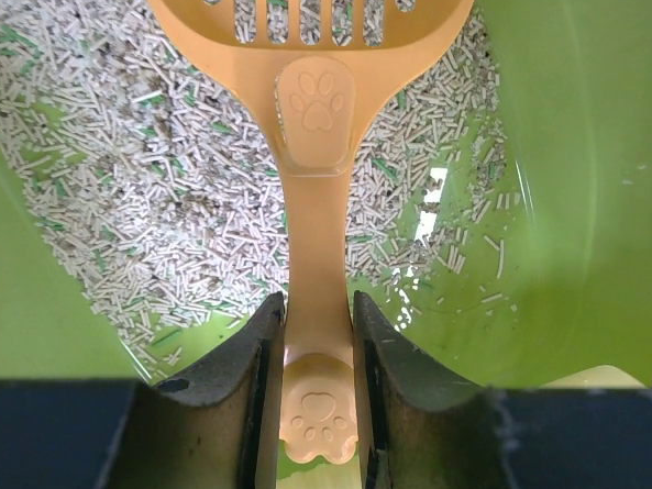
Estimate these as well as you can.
### Need depth of the surface at (247, 304) from the camera. Round it.
Approximately 23 cm

### Need depth of the surface at (14, 218) from the camera. Round it.
Approximately 21 cm

### Need depth of the surface at (183, 107) from the camera. Round it.
Approximately 19 cm

### Need depth of the surface at (147, 109) from the camera. Round it.
Approximately 18 cm

### Need depth of the surface at (377, 146) from the camera. Round it.
Approximately 20 cm

### Need depth of the surface at (341, 441) from the camera. Round it.
Approximately 12 cm

### Between the surface at (64, 269) and the surface at (147, 109), what's the distance? Round it.
Approximately 10 cm

### Can you tell how far the surface at (64, 269) is from the camera? Round it.
Approximately 22 cm

